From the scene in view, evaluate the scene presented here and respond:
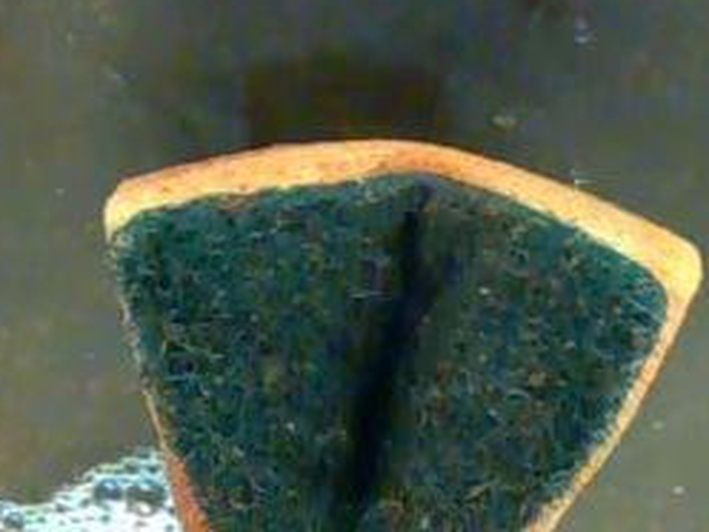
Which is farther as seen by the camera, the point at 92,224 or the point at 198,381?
the point at 92,224

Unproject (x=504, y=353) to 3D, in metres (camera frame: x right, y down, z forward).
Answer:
(0.013, 0.008, 0.083)

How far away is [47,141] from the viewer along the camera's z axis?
0.140m

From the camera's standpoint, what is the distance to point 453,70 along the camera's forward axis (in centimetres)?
13.9

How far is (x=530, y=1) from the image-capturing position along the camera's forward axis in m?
0.138

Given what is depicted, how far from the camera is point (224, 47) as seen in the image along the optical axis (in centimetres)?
13.8

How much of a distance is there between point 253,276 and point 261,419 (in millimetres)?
13

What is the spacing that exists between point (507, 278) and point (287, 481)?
0.087 feet

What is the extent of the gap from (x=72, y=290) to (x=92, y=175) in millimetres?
18

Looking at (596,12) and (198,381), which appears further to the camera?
(596,12)

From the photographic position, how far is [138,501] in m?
0.149

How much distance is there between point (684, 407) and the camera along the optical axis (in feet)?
0.485

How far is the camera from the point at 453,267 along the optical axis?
0.085 m

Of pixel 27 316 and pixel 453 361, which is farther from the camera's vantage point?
pixel 27 316

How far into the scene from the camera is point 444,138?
14.1 centimetres

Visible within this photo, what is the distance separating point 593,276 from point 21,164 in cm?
9.3

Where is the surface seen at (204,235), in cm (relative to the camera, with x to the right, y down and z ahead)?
(-1.3, -0.3, 8.4)

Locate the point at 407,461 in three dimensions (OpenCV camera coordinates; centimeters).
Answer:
(0.5, 1.7, 8.2)

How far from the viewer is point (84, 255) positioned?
14.2 cm

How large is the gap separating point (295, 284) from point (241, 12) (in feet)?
0.221

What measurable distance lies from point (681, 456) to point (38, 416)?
10.3 centimetres
